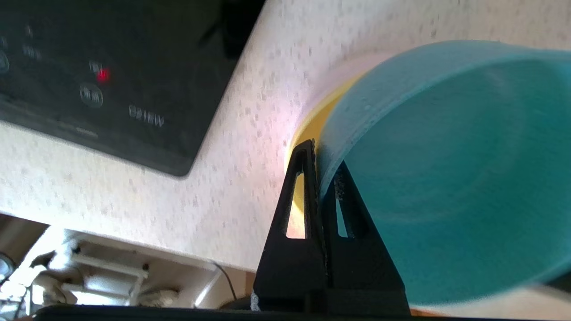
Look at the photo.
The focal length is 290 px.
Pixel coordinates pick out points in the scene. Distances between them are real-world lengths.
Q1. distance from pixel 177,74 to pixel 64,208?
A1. 16.2 cm

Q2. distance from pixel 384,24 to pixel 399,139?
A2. 7.4 cm

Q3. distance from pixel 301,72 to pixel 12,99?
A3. 17.8 cm

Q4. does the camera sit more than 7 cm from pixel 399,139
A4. yes

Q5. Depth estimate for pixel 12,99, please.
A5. 17.5 cm

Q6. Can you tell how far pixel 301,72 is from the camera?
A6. 19.1 cm

